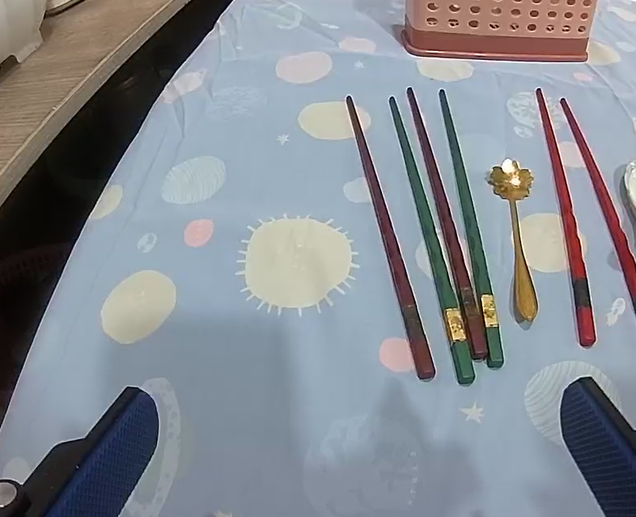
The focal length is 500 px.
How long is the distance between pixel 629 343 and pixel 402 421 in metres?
0.126

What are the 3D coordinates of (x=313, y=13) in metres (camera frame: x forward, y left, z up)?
(0.500, 0.008, 0.268)

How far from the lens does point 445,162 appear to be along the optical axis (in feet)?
1.055

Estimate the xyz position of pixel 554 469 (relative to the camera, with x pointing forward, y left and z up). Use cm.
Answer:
(18.6, -10.2, -9.4)

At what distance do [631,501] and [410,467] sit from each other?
0.446ft

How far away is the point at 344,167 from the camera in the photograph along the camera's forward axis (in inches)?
12.84

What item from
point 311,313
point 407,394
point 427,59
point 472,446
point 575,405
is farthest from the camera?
point 427,59

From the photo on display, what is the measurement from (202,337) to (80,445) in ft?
0.544

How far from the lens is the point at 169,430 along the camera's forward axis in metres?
0.218

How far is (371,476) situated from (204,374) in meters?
0.095

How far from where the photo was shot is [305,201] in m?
0.308

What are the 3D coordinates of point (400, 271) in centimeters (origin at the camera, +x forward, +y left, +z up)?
(26.4, -4.4, -0.7)

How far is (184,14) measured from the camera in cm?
58.6

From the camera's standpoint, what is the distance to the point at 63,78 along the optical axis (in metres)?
0.386

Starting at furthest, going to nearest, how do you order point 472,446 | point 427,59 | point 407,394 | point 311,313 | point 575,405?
point 427,59 > point 311,313 > point 407,394 > point 472,446 > point 575,405

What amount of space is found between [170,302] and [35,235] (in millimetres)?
484

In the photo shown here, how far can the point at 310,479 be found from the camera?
19.8cm

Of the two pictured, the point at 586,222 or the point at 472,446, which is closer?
the point at 472,446

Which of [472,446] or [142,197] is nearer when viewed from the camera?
[472,446]

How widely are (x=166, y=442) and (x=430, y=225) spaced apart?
185 mm

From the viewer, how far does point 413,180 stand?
31.0 centimetres

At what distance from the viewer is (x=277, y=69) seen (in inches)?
16.47

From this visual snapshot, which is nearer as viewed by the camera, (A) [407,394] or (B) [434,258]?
(A) [407,394]
